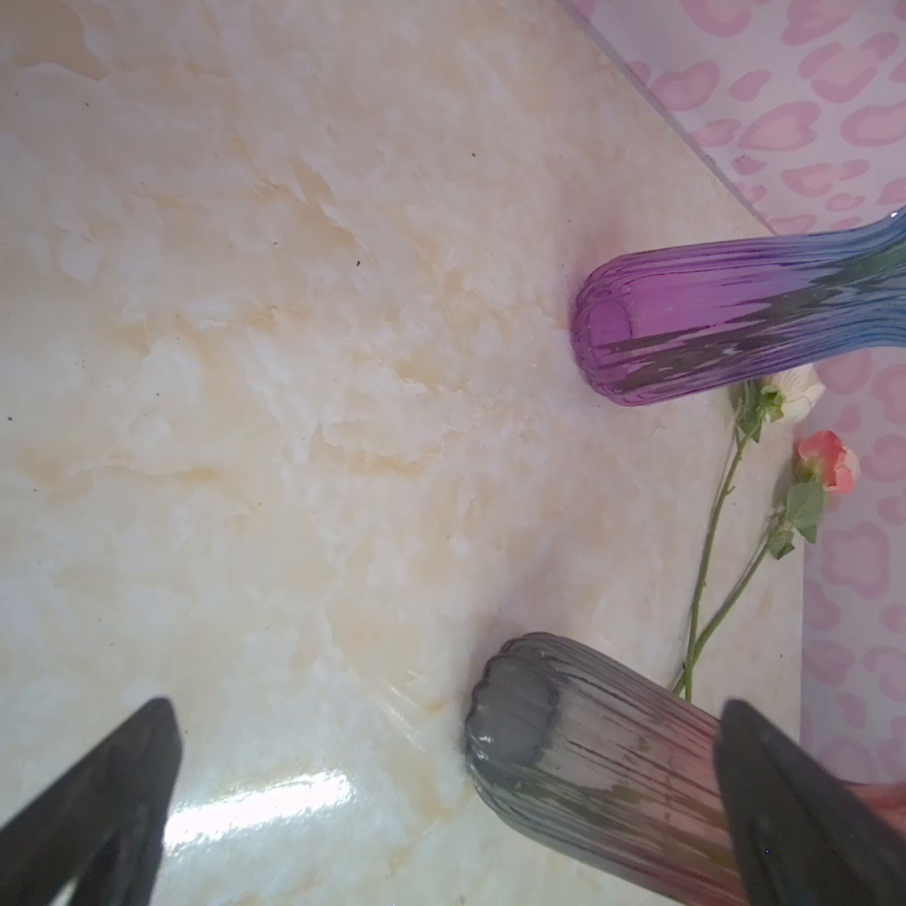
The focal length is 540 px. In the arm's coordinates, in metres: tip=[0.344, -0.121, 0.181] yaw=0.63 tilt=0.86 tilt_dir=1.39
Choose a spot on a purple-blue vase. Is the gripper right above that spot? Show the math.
Purple-blue vase: at (691, 317)
Where the gripper would land: (165, 583)
Error right in the image: about 0.284 m
Error up in the image: about 0.132 m
Image right, in the arm's axes = (cos(yaw), sin(yaw)) = (cos(0.63), sin(0.63)) = (0.808, 0.589)
Image up, in the arm's axes = (-sin(yaw), cos(yaw)) = (-0.589, 0.808)
Move = error right * image right + error up * image up = 0.284 * (0.808, 0.589) + 0.132 * (-0.589, 0.808) = (0.152, 0.274) m
Target = tip + move = (0.344, -0.121) + (0.152, 0.274) = (0.496, 0.153) m
Length of the move = sqrt(0.152^2 + 0.274^2) = 0.313 m
Lined up (within 0.02 m)? 0.313 >= 0.02, so no
